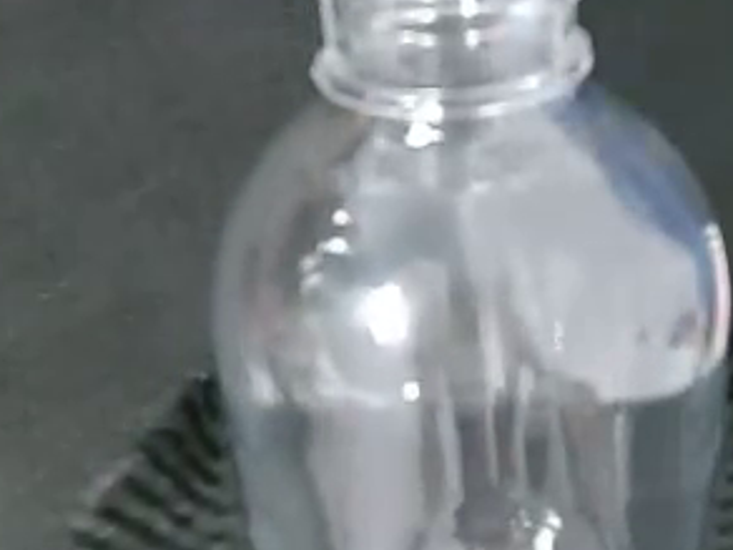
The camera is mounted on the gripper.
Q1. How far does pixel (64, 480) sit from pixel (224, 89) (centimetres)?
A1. 6.8 centimetres

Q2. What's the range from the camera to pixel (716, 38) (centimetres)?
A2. 17.9 centimetres

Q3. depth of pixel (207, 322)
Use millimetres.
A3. 189 millimetres

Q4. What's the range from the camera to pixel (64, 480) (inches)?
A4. 7.6 inches

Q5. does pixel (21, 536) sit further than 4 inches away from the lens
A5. yes

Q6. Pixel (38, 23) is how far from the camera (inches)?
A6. 7.2 inches

